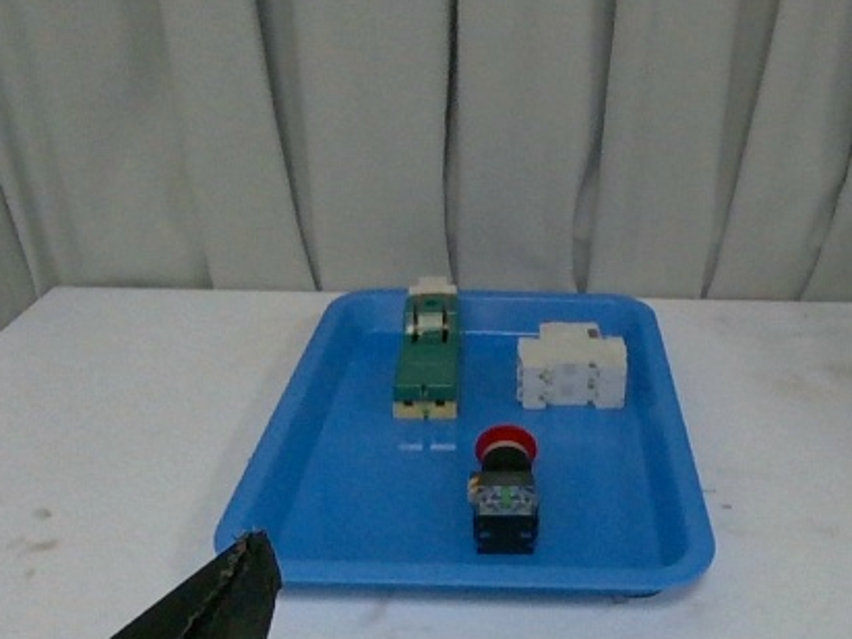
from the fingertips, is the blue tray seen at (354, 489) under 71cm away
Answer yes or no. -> yes
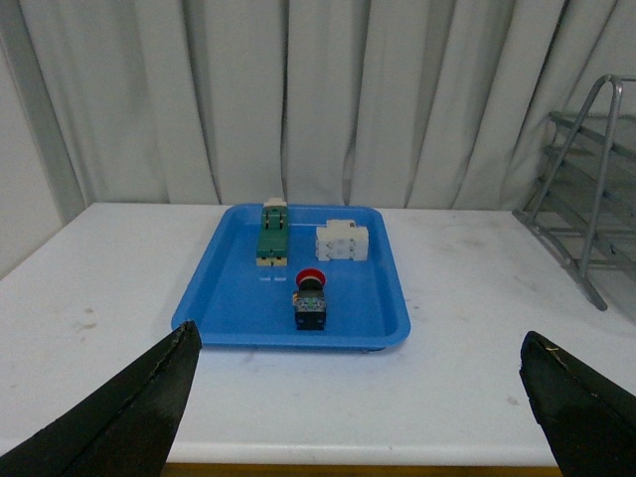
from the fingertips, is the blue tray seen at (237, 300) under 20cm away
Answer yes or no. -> no
